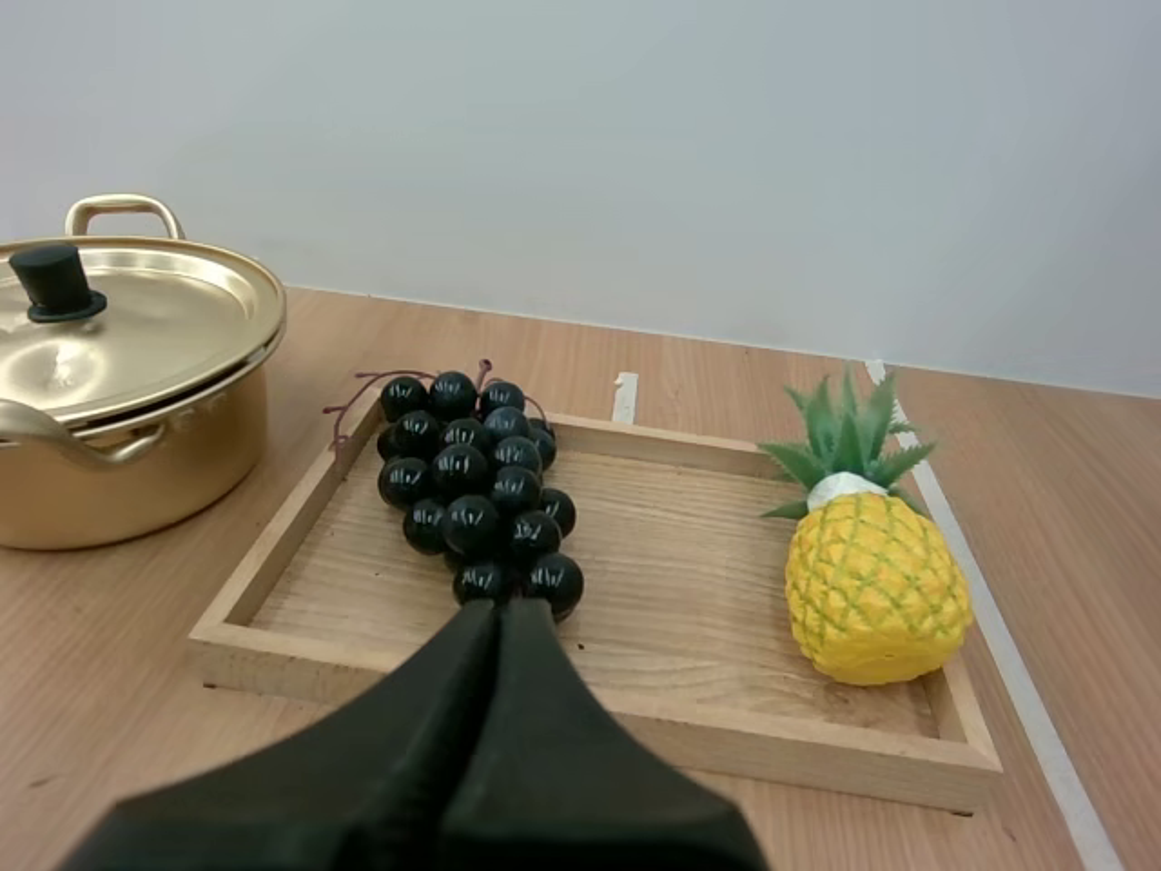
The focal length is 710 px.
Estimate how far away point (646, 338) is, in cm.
47.5
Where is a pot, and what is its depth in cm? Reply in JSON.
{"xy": [138, 340], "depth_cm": 27.8}
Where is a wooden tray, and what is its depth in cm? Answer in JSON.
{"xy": [679, 639], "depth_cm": 26.2}
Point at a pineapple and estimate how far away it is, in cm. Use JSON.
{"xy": [877, 588], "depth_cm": 22.1}
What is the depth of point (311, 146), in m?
0.434
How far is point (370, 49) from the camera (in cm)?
39.6
